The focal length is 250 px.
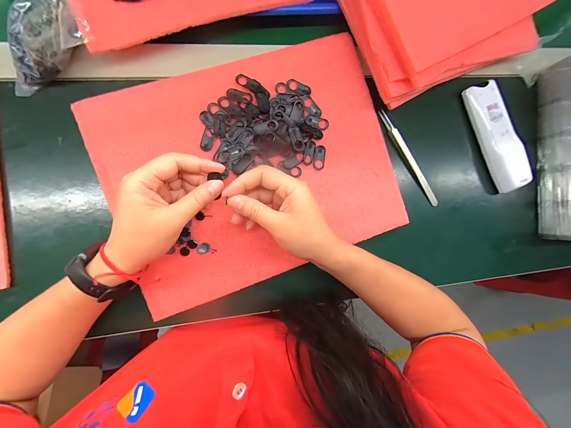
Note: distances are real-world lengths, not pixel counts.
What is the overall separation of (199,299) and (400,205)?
0.946 feet

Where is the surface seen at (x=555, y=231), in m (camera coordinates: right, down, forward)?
(0.388, 0.026, 0.361)

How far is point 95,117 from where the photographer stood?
283 mm

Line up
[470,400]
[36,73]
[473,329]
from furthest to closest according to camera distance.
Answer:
[473,329] > [36,73] > [470,400]

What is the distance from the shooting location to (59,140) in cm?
28.7

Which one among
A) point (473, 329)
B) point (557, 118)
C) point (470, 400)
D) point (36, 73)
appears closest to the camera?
point (470, 400)

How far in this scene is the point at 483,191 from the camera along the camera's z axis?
382 millimetres

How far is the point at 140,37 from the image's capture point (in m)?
0.27

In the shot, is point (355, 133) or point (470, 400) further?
point (355, 133)

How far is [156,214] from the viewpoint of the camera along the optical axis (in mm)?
219

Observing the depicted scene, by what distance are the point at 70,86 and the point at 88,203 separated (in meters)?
0.14

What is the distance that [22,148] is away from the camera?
28.1 centimetres

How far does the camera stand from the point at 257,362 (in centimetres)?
22.4

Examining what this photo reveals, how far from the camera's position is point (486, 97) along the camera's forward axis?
1.167 ft

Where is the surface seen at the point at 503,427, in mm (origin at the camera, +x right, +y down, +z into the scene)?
(160, 157, 185)

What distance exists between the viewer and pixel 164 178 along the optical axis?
226 mm

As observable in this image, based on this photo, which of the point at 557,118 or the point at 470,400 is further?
the point at 557,118

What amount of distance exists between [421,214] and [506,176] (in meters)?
0.12

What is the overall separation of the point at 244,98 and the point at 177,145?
0.10 meters

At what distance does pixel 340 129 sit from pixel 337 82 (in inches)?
2.43

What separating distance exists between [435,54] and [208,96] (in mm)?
270

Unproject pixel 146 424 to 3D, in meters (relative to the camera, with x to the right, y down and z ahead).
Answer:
(-0.101, 0.153, 0.183)

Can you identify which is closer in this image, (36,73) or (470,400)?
(470,400)
